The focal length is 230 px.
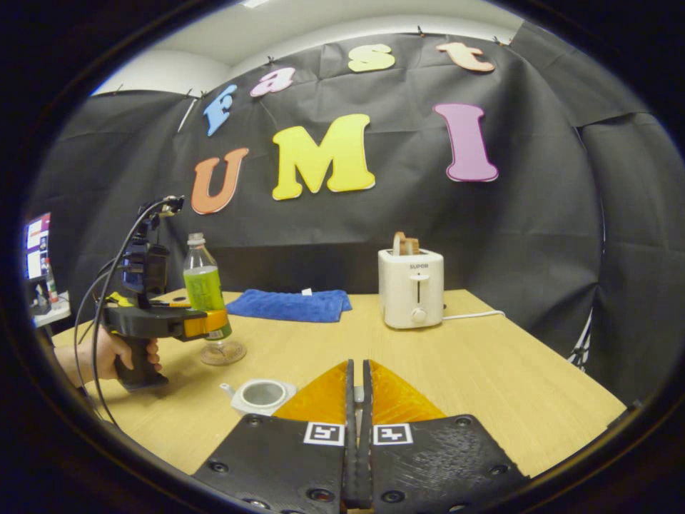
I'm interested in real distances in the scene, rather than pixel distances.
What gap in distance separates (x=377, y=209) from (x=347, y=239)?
0.133 meters

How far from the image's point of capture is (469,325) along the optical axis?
393 mm

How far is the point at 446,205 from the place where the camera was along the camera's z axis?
1.877 feet

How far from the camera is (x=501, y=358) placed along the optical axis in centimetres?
24.9

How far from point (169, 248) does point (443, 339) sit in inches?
48.63

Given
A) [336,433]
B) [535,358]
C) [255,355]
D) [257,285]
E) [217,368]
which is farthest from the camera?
[257,285]

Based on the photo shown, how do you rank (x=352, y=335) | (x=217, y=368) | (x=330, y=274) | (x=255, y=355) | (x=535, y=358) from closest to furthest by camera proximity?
(x=535, y=358) → (x=217, y=368) → (x=255, y=355) → (x=352, y=335) → (x=330, y=274)

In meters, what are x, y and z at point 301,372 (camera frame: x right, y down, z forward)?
(-0.065, 0.193, 0.295)

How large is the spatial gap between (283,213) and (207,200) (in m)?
0.417

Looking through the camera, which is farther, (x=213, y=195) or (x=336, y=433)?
(x=213, y=195)

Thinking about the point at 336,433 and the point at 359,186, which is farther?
the point at 359,186

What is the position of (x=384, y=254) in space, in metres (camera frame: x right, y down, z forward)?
(0.097, -0.007, 0.524)

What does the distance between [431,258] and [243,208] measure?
67.6cm

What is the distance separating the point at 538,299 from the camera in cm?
47.6

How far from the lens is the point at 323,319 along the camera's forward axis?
0.506 m

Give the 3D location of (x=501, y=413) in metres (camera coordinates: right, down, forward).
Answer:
(0.164, 0.191, 0.138)

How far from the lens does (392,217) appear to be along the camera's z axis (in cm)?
62.4

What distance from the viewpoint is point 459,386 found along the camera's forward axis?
8.44 inches

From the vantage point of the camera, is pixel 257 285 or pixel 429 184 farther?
pixel 257 285

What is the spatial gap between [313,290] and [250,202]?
1.398 feet

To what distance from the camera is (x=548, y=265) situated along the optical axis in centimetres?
45.8

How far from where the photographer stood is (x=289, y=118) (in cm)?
70.7

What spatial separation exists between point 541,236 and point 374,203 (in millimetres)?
520
